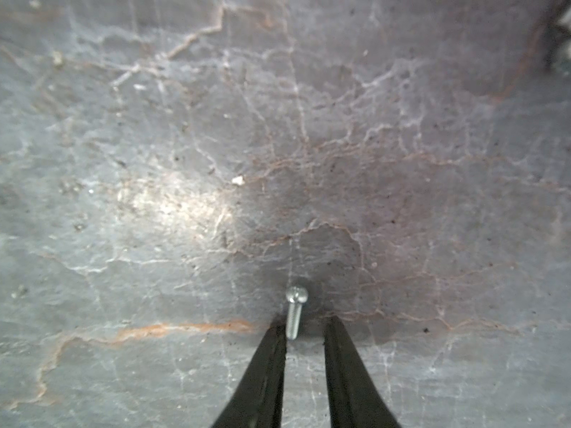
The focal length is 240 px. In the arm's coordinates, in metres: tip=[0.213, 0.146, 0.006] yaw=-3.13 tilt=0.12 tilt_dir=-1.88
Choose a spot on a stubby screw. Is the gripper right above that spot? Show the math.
Stubby screw: at (297, 293)
Going straight down, the gripper lands at: (306, 342)
Offset right in the picture ≈ -0.004 m
Offset up in the picture ≈ 0.023 m
Picture right, in the arm's axes = (cos(yaw), sin(yaw)) = (cos(-3.13), sin(-3.13)) = (-1.000, -0.012)
Picture up, in the arm's axes = (-sin(yaw), cos(yaw)) = (0.012, -1.000)
Move = offset right × picture right + offset up × picture up = -0.004 × (-1.000, -0.012) + 0.023 × (0.012, -1.000) = (0.004, -0.023) m
New position = tip + move = (0.213, 0.146) + (0.004, -0.023) = (0.217, 0.123) m
Length of the move = √(0.004² + (-0.023)²) = 0.023 m
Lined up (within 0.02 m)? 0.023 ≥ 0.02, so no
